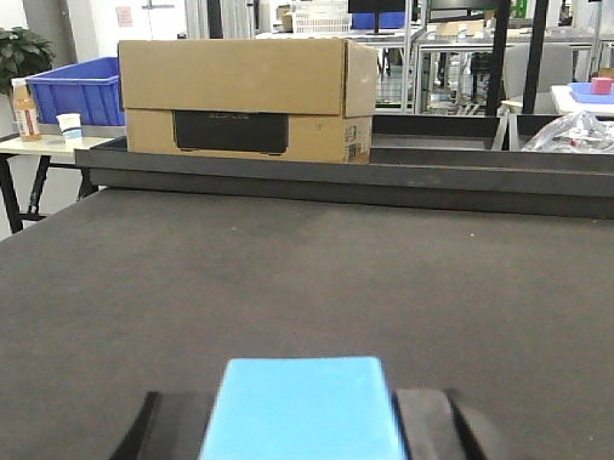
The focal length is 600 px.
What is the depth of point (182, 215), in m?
1.10
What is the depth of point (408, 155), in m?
1.25
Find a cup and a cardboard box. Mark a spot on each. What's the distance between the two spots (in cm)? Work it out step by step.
Cup: pixel (69, 121), depth ≈ 179.9 cm
Cardboard box: pixel (277, 97), depth ≈ 110.1 cm
Gap across the image ≈ 64.9 cm
Depth gap = 179.9 - 110.1 = 69.8 cm
Straight-line distance = √(gap across the image² + depth gap²) = √(64.9² + 69.8²) = 95.3 cm
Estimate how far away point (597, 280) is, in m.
0.80
